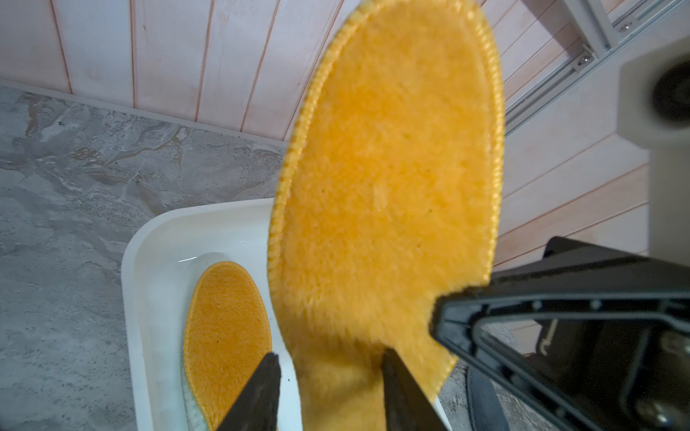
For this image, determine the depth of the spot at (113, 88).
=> 31.3 centimetres.
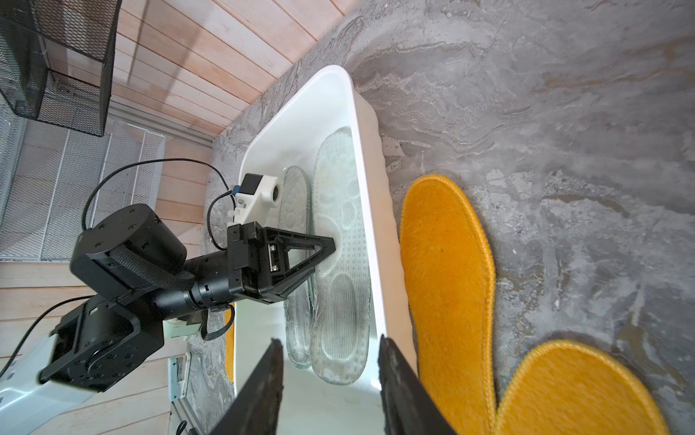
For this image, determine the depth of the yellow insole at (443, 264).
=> 20.7 centimetres.
